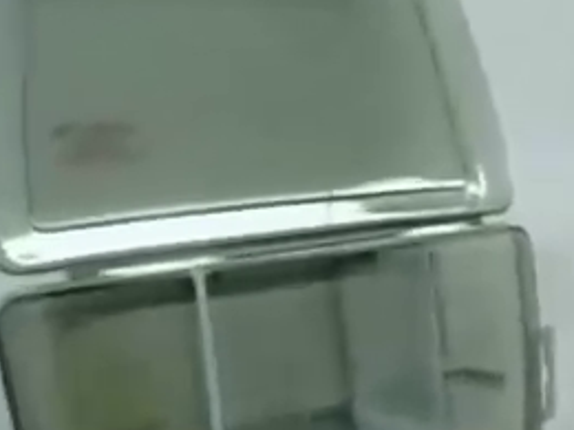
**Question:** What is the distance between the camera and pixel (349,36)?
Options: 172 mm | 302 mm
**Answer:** 172 mm

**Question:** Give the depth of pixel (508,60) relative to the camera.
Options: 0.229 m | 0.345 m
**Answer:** 0.229 m

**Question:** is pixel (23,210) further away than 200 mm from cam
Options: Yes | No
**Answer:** No

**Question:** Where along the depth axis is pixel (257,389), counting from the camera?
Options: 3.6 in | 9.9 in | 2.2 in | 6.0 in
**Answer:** 6.0 in

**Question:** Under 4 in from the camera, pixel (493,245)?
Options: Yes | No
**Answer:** No

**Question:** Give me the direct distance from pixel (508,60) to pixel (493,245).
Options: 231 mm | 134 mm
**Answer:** 134 mm

